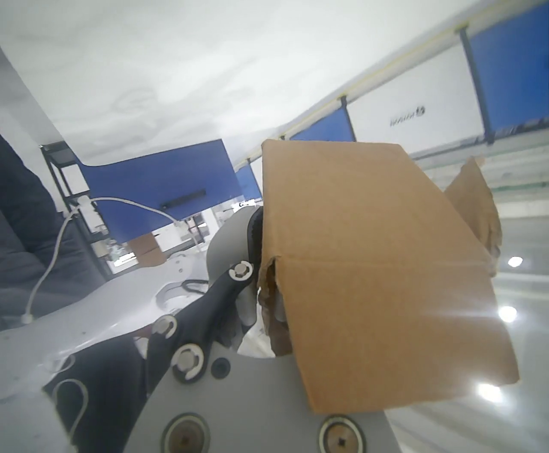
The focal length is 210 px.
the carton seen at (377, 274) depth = 7 centimeters
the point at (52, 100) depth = 20 centimeters
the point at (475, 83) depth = 182 centimeters
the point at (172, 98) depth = 30 centimeters
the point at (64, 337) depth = 31 centimeters
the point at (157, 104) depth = 30 centimeters
